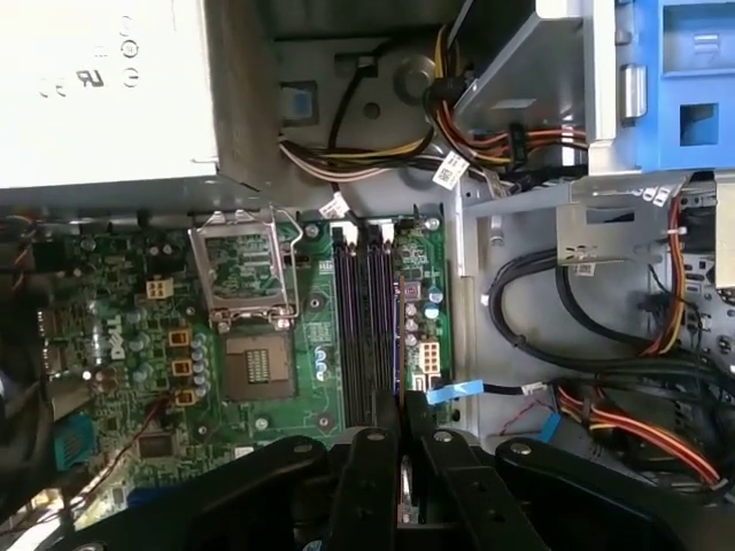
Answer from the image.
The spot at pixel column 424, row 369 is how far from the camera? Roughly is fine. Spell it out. eleven inches
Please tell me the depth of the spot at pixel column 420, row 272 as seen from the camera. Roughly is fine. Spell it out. eleven inches
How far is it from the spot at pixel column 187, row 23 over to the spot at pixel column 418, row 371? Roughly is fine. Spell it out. eight inches
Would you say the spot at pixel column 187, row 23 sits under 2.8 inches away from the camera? no
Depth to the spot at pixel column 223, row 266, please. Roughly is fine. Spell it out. eleven inches
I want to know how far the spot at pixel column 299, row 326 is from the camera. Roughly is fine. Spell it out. eleven inches
